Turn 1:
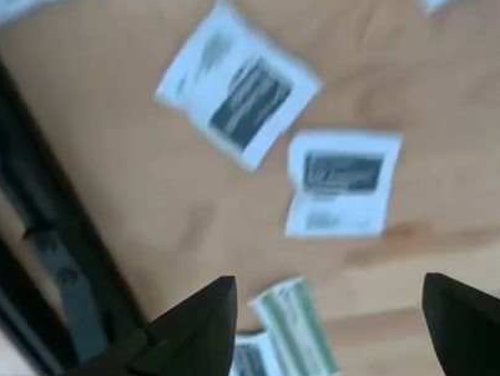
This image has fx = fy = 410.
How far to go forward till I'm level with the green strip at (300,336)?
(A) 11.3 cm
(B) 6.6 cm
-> (A) 11.3 cm
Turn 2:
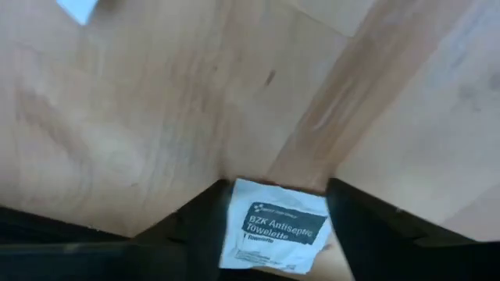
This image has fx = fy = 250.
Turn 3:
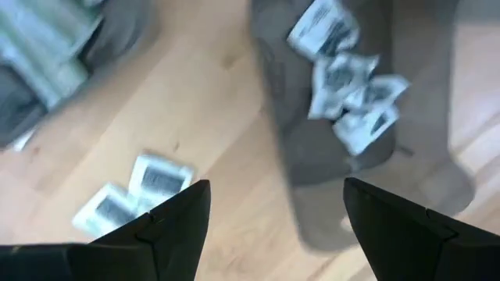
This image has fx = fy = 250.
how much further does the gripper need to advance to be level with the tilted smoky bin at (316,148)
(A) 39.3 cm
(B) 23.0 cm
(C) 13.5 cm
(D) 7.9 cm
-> (C) 13.5 cm
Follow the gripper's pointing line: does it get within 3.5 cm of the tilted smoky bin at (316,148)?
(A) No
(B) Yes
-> (A) No
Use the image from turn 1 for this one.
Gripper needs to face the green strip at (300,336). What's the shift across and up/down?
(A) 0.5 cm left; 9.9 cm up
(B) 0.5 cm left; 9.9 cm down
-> (B) 0.5 cm left; 9.9 cm down
